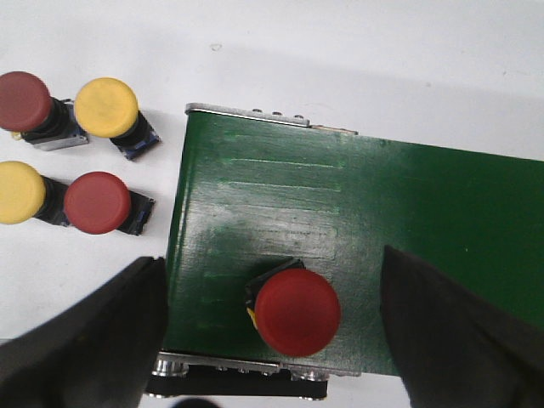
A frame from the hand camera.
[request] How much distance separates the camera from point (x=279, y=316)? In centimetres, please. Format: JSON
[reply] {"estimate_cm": 18.8}
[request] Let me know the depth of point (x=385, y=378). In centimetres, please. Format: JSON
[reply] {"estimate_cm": 33.3}
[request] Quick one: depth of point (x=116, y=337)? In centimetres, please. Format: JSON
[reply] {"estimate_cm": 8.6}
